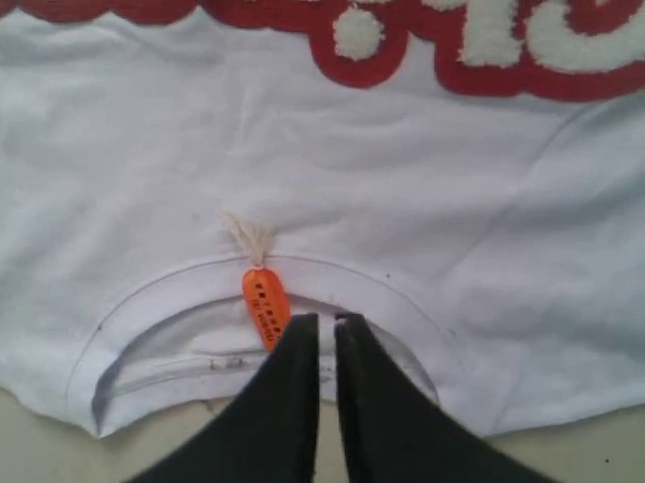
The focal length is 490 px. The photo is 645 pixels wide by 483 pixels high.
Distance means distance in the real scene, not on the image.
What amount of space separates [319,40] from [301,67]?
0.013 m

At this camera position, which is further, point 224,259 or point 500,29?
point 224,259

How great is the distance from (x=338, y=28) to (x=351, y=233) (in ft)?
0.292

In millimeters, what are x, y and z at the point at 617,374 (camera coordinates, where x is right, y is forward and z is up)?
(143, 242, -75)

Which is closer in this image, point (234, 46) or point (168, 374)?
point (234, 46)

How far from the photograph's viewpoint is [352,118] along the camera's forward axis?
0.216m

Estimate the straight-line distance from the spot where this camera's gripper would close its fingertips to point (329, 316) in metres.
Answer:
0.124

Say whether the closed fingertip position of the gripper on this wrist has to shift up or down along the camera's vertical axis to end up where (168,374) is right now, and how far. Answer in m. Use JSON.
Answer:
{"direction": "down", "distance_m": 0.049}

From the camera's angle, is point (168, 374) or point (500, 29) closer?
point (500, 29)

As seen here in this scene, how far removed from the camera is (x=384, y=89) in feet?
0.695

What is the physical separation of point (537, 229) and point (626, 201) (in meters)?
0.038

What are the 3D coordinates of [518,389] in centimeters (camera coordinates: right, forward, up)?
(9.8, 24.7, -8.4)

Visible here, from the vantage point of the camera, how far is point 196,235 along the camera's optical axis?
0.772 feet

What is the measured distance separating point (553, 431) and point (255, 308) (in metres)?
0.164

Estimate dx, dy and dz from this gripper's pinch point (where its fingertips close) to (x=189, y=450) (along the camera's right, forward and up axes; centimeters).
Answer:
(-1.9, -5.4, 0.1)

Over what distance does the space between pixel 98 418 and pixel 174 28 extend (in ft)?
0.671

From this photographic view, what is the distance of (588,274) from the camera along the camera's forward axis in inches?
8.96

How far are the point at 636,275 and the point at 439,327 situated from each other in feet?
0.296

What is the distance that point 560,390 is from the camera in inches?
9.69

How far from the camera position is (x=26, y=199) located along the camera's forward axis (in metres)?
0.236

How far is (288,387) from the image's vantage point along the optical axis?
0.083m

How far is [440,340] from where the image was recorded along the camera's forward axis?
0.791 ft

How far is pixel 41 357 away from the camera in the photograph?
0.260 m

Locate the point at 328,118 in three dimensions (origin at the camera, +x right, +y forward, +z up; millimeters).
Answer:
(3, 217, 44)

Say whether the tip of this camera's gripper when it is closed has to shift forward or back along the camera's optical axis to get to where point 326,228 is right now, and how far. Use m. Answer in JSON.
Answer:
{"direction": "forward", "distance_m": 0.110}
